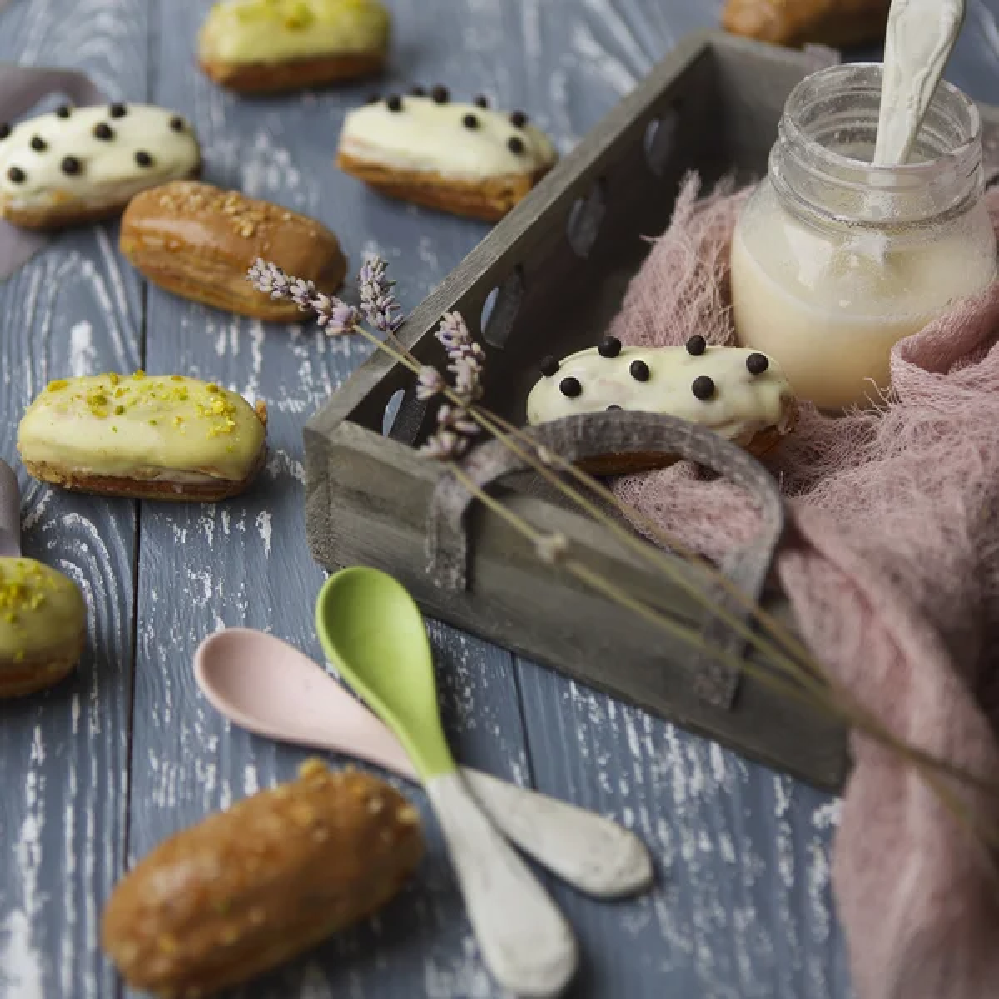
What's the distance from my viewpoint to the pistachio glazed eclair at pixel (x=144, y=438)? Answer: Its depth is about 63.8 cm.
Work out how far the eclair at pixel (x=262, y=883) is from the pistachio glazed eclair at pixel (x=144, y=438). Answer: 16.9 cm or so.
the depth at the pink plastic spoon at pixel (x=355, y=731)? Answer: I'd estimate 58.9 cm.
Quick one: depth of the eclair at pixel (x=262, y=883)? Answer: Estimated at 52.5 cm.
